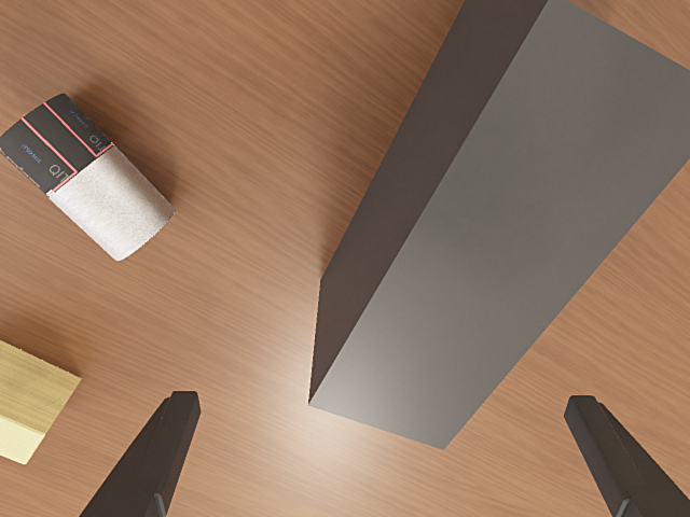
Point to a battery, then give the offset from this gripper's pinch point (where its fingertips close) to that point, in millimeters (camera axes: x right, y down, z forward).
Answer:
(86, 176), offset (-107, -68, 64)

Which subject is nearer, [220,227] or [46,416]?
[220,227]

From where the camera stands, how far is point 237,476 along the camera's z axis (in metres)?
0.326

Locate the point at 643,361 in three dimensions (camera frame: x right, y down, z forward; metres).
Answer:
(0.162, 0.056, 0.272)

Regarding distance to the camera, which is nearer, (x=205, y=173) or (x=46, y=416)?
(x=205, y=173)

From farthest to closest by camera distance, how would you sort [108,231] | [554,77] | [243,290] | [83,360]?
1. [83,360]
2. [243,290]
3. [108,231]
4. [554,77]

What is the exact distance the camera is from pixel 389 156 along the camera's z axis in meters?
0.204

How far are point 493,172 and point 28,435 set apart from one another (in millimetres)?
254

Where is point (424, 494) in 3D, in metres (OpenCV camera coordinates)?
(0.053, 0.158, 0.333)

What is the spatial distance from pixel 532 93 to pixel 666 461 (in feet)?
0.982

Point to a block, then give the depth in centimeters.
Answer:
(492, 210), 13.8 centimeters

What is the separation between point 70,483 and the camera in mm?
331

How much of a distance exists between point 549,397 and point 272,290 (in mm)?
171

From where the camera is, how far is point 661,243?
0.235 meters

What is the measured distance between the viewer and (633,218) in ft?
0.453

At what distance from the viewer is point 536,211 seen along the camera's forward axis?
0.138 metres

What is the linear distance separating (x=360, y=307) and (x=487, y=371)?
49 mm

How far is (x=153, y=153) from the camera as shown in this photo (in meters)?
0.215

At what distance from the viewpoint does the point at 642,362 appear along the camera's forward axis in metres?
0.272
